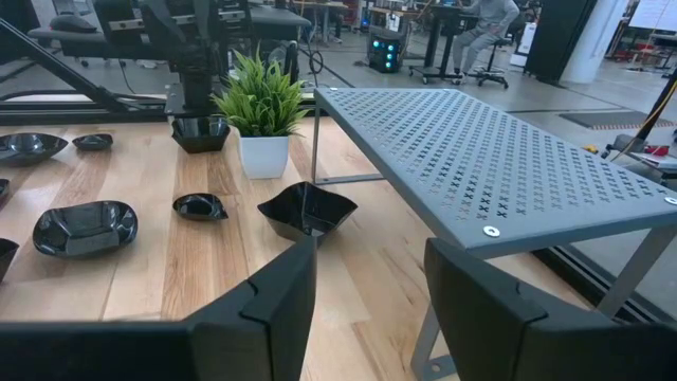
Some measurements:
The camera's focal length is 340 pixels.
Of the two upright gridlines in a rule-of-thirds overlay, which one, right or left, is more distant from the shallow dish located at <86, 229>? Right.
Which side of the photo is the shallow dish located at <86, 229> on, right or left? Left.
